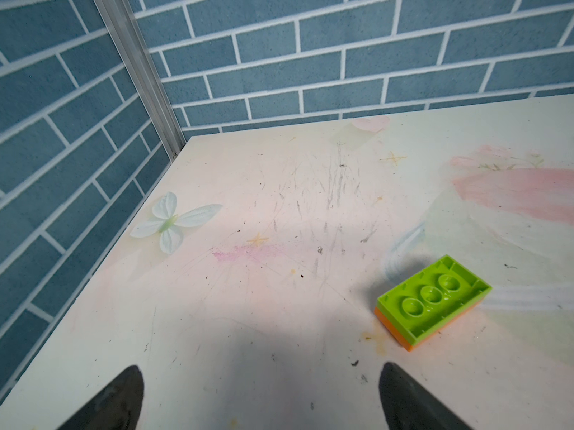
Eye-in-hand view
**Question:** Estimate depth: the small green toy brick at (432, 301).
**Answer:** 17.6 cm

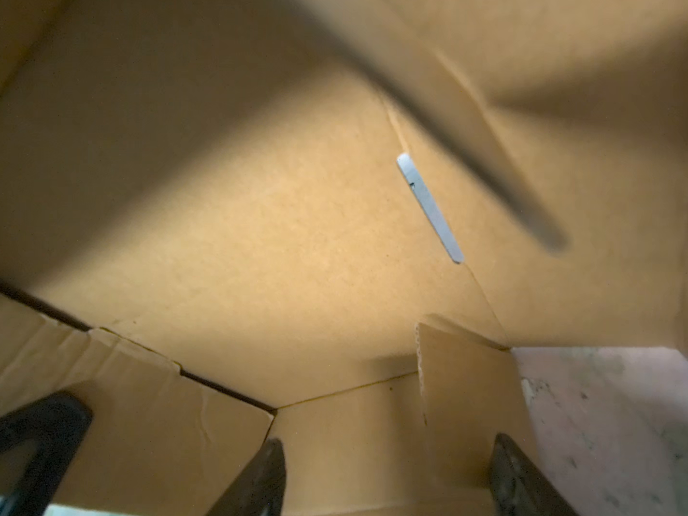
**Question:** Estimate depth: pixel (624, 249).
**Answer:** 7.9 cm

